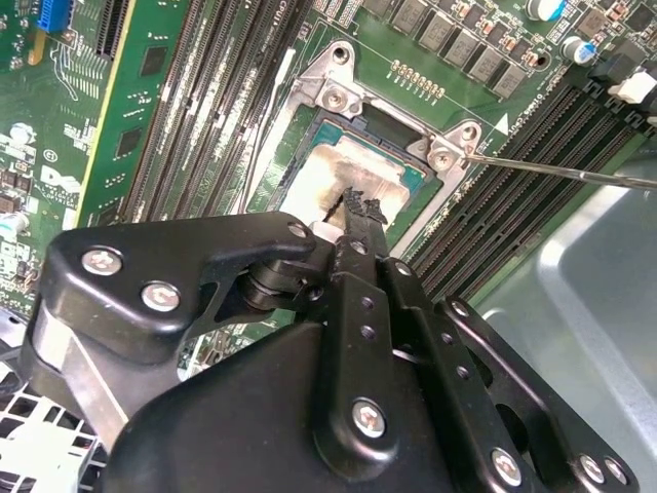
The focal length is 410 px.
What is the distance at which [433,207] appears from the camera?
0.170 m

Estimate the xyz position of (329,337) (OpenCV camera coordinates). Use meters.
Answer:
(0.000, 0.018, 0.080)

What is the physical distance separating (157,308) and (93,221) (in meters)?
0.100

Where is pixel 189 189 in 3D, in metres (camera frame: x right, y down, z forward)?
(-0.056, -0.022, 0.165)

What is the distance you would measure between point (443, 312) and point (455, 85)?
8.1cm

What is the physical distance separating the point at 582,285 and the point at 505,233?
3.6 cm

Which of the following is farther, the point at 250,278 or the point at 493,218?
the point at 493,218

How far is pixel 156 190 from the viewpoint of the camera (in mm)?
165

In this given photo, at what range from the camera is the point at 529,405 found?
0.314ft

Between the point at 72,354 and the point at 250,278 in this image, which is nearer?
the point at 72,354

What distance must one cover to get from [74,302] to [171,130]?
103 mm

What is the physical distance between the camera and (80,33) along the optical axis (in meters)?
0.135

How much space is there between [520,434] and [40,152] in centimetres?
18.9

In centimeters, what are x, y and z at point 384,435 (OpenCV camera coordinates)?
(0.9, 2.9, 6.1)

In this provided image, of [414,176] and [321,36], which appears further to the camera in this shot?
[414,176]

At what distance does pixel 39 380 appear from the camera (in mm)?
74

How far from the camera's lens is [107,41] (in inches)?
5.04

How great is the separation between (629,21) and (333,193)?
11.4 cm

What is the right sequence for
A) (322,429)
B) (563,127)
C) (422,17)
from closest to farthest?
(322,429), (422,17), (563,127)

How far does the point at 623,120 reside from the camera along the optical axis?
0.139 meters

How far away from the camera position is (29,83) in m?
0.144

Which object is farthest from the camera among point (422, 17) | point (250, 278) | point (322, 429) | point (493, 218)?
point (493, 218)

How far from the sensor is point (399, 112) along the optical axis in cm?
14.6
